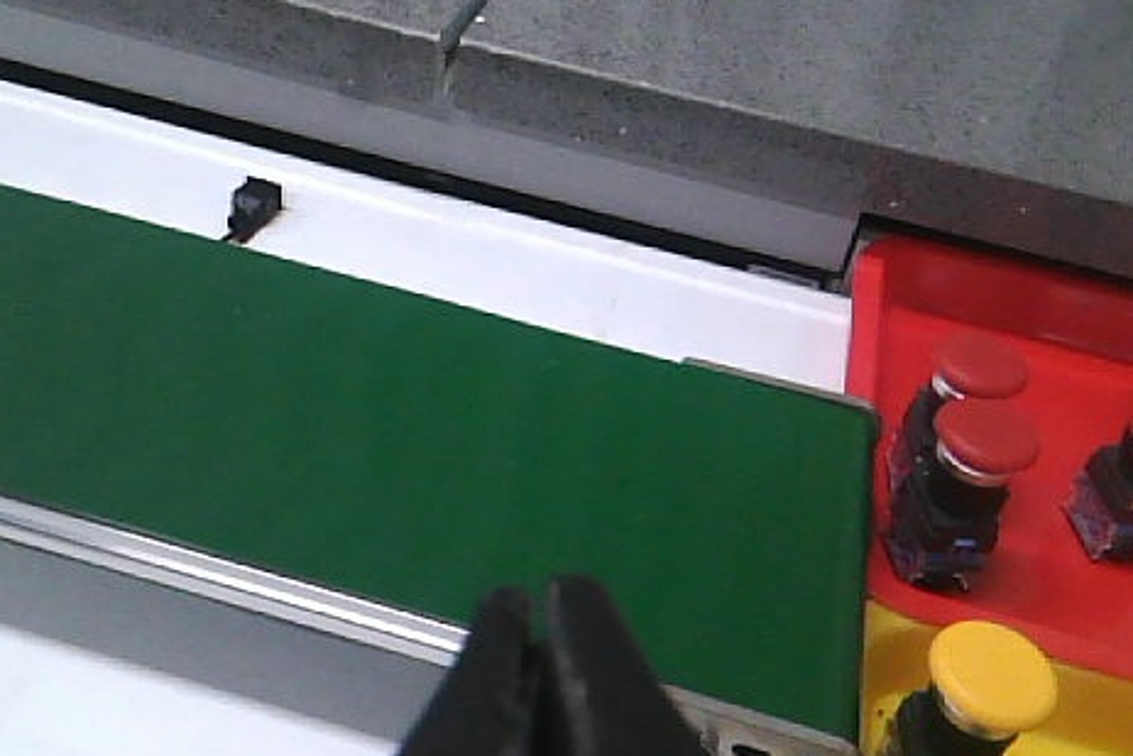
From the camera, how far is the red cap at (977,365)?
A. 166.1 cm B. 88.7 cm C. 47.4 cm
C. 47.4 cm
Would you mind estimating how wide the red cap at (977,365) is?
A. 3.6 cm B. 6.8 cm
A. 3.6 cm
